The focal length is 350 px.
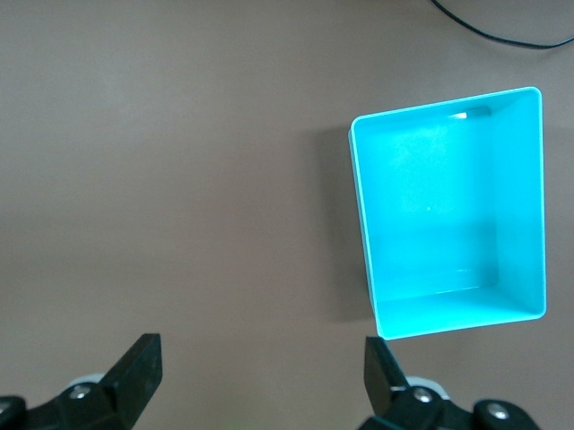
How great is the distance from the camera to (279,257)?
0.588 m

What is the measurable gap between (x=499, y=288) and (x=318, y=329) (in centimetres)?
31.3

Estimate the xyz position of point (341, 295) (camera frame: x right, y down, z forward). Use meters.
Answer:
(0.090, 0.136, 0.600)

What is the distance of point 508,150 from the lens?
50.6 centimetres

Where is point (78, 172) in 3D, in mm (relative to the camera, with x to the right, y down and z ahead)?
(-346, -72, 565)

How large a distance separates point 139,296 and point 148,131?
28.5 centimetres

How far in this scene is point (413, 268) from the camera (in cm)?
58.7

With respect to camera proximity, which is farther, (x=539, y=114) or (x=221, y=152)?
(x=221, y=152)

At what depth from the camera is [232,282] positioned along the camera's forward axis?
1.965ft

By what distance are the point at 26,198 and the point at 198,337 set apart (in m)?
0.375

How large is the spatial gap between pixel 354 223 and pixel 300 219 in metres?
0.089

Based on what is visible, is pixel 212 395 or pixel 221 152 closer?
pixel 221 152

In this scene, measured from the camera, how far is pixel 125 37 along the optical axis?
1.709 ft

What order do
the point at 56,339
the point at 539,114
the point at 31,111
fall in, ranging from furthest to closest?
the point at 56,339 → the point at 31,111 → the point at 539,114

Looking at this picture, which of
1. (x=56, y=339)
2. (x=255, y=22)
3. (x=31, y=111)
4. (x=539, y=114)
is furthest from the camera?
(x=56, y=339)

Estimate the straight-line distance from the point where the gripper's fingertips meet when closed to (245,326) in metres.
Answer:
0.476

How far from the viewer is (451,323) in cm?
50.6

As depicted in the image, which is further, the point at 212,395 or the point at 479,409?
the point at 212,395

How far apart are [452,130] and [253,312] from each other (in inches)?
17.51

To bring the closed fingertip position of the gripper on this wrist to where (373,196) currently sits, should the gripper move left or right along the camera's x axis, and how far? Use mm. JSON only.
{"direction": "right", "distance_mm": 148}

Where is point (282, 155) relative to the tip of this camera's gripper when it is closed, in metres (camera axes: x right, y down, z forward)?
(0.001, -0.157, 0.389)

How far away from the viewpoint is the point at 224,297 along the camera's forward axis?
605 millimetres

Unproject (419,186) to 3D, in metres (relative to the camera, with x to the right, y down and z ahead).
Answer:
(0.210, -0.048, 0.558)

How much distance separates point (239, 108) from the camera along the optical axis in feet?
1.769

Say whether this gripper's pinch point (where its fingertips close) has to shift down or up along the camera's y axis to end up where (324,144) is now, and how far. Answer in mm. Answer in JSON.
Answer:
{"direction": "up", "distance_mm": 173}

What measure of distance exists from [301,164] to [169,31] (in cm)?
28.2

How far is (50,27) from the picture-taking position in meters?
0.521
